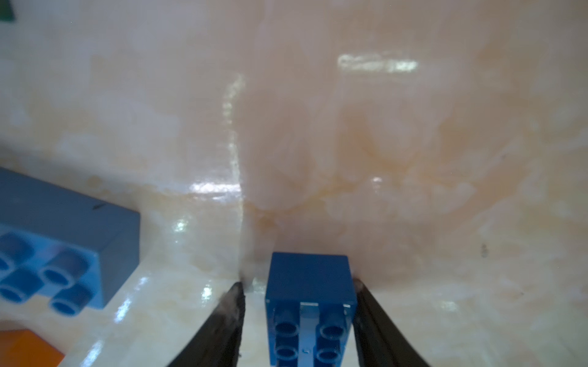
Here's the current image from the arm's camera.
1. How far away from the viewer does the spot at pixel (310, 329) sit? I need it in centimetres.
About 7.6 cm.
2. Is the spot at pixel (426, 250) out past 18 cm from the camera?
No.
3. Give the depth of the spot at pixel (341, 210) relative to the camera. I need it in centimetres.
About 7.8 cm.
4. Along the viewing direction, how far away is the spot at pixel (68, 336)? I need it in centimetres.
About 12.7 cm.
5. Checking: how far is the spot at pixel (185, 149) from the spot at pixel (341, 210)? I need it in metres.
About 0.059 m.
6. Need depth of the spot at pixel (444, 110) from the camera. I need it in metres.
About 0.061 m.
